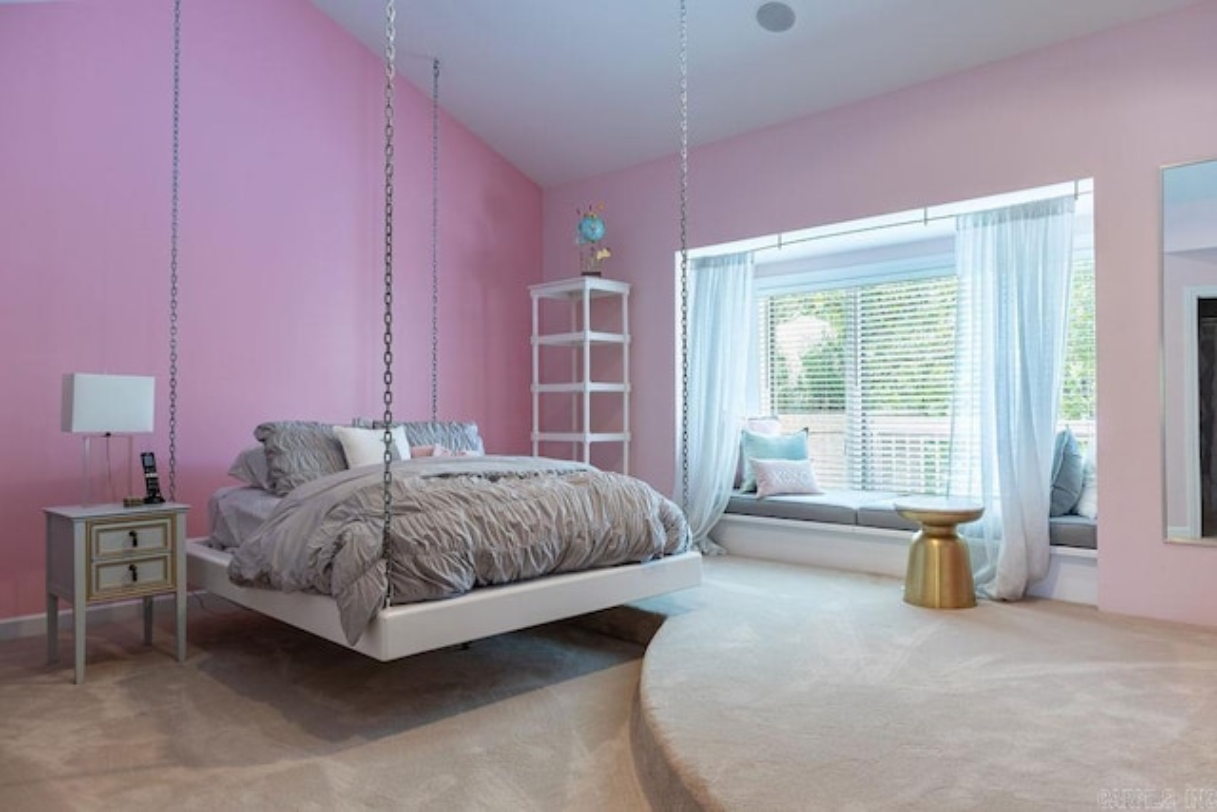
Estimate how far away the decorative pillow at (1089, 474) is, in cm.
409.0
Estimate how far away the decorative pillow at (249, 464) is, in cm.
420.7
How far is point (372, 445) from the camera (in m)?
4.273
